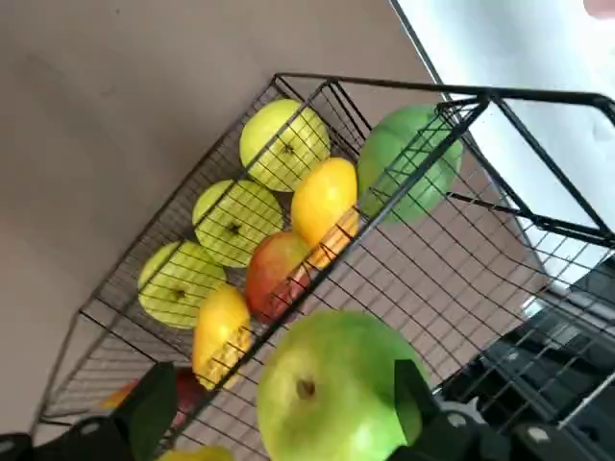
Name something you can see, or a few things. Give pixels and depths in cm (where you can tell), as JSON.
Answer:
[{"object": "green apple", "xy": [331, 393], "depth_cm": 15.0}, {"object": "fruit shelf", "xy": [383, 86]}]

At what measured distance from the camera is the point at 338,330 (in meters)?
0.17

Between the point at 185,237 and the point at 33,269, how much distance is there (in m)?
0.21

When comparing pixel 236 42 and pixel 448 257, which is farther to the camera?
pixel 448 257

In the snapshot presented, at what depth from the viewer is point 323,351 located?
6.48 inches

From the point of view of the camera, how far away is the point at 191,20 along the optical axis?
47.0 centimetres

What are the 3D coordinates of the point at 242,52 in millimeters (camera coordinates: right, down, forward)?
(-87, -237, 487)

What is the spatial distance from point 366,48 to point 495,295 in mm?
451

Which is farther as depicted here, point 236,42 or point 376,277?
point 376,277

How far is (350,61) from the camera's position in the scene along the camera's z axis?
509mm

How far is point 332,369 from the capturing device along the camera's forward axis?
157 millimetres

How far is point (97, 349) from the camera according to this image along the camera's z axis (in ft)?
1.77

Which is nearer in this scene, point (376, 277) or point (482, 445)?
point (482, 445)

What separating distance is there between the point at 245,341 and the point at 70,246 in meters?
0.34

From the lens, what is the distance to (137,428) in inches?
4.27

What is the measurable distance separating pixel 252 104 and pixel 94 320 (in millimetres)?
378

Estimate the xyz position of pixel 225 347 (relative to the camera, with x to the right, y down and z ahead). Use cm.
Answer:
(-6.8, 9.4, 30.1)

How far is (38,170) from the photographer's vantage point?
481mm
